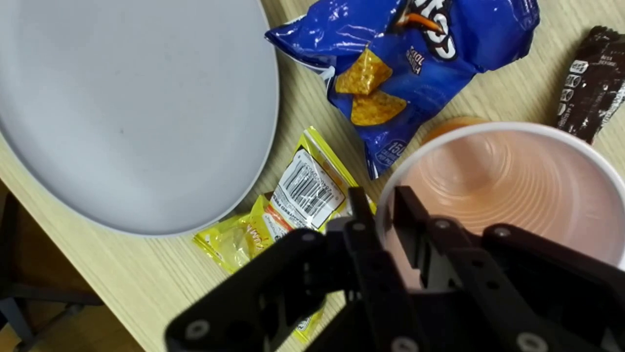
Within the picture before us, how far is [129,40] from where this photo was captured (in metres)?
0.272

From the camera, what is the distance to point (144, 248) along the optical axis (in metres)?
0.340

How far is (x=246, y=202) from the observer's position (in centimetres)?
29.9

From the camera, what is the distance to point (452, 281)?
10.2 centimetres

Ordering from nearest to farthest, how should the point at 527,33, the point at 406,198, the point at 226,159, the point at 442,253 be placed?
the point at 442,253
the point at 406,198
the point at 527,33
the point at 226,159

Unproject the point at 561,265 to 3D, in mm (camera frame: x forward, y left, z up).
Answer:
(103, -71, -25)

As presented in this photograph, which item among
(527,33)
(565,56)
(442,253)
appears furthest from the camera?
(565,56)

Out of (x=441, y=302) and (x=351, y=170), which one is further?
(x=351, y=170)

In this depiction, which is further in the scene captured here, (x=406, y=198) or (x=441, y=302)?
(x=406, y=198)

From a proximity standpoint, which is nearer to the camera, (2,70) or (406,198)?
(406,198)

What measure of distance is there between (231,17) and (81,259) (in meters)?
0.290

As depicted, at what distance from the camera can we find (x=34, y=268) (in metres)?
1.491

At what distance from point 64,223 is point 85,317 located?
1675 mm

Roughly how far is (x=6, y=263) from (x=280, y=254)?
1690 mm

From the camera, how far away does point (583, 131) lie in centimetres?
21.1

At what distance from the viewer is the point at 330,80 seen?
22.0cm

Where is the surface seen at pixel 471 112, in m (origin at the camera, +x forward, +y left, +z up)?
(0.235, -0.103, 0.042)

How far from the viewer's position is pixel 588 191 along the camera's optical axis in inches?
6.32

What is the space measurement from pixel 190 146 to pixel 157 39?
0.083 m

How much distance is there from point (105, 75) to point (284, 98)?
14.9cm

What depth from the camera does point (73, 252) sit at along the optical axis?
14.33 inches

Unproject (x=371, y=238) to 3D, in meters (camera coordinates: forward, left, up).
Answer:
(0.120, -0.019, -0.021)

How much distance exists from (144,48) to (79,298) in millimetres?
1602
